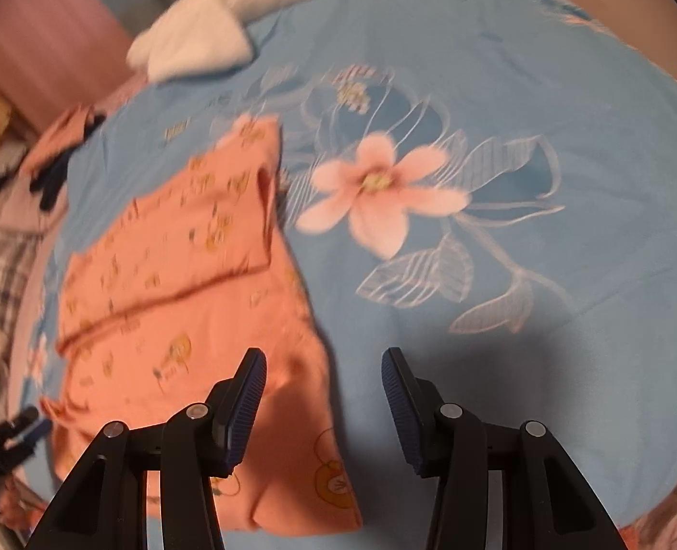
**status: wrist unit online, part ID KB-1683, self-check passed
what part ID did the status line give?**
The part ID is KB-1683.

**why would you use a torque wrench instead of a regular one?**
It lets you tighten a fastener to a set torque so you don't over- or under-tighten it.

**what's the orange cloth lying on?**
It's lying on a blue sheet with a floral print.

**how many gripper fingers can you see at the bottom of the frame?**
There are two gripper fingers.

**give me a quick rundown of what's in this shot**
A black two-finger gripper is over a blue floral sheet with a partly folded orange printed cloth on it, a white fuzzy item at the top and more fabric off to the left.

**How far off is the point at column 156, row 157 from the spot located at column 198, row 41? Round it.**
roughly 25 cm

